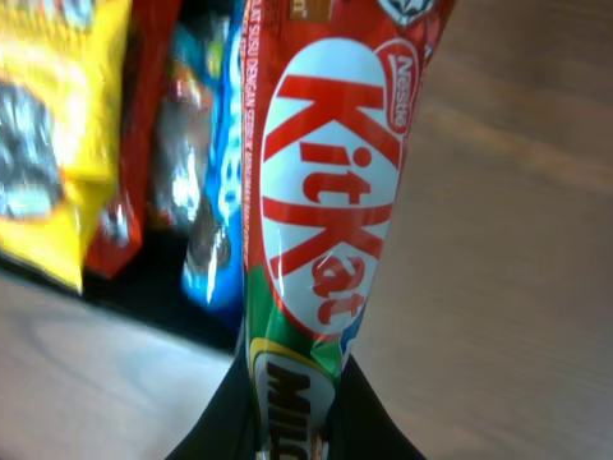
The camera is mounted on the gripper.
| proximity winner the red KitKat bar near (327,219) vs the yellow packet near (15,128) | The red KitKat bar |
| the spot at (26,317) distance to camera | 0.320m |
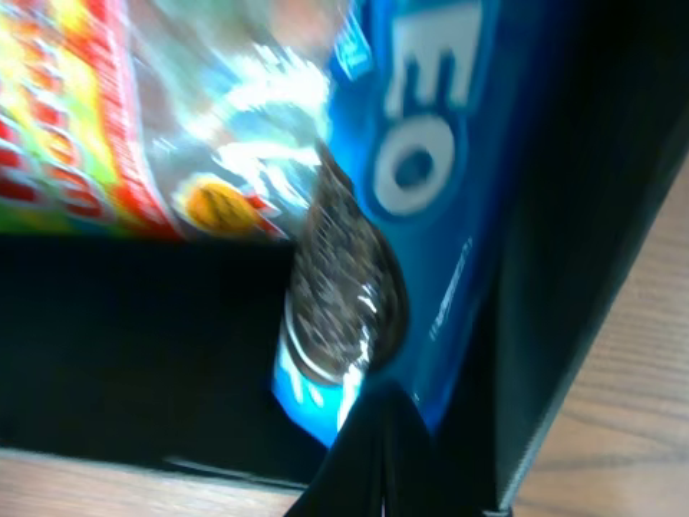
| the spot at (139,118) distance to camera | 0.123m |
